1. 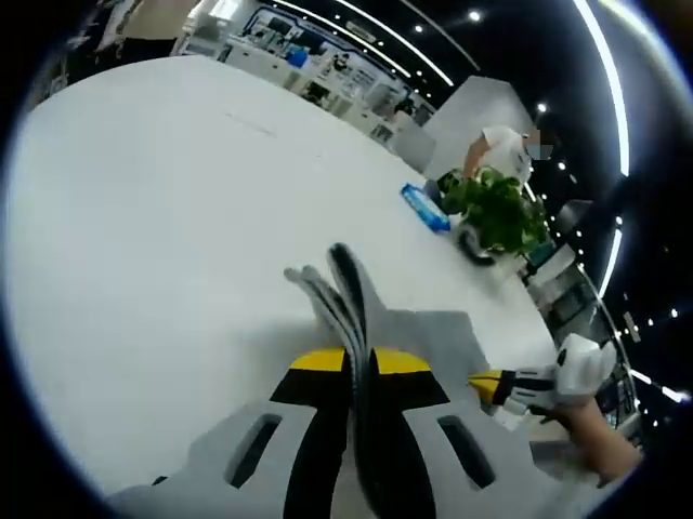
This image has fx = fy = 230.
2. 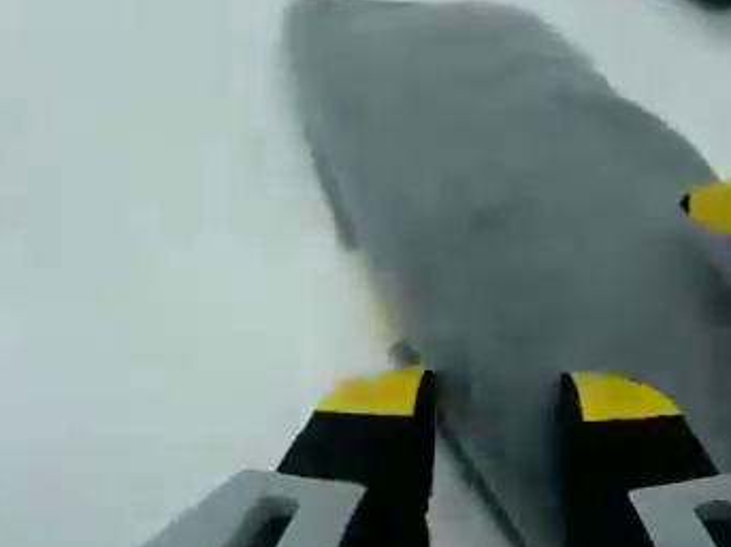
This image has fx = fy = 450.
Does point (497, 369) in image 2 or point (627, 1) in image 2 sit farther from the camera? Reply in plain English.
Point (627, 1) in image 2.

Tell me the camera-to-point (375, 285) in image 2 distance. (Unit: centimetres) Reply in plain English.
Estimated at 16 centimeters.

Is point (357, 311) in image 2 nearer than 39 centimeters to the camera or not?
Yes

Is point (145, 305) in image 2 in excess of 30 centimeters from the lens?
No

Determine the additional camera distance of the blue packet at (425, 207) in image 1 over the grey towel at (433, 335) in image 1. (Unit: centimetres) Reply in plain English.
31 centimeters more distance.

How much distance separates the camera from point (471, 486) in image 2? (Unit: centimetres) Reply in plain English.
Roughly 13 centimeters from the viewpoint.

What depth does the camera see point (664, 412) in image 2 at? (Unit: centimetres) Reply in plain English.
Looks like 8 centimeters.

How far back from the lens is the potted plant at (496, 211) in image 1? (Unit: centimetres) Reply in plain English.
I'd estimate 58 centimeters.

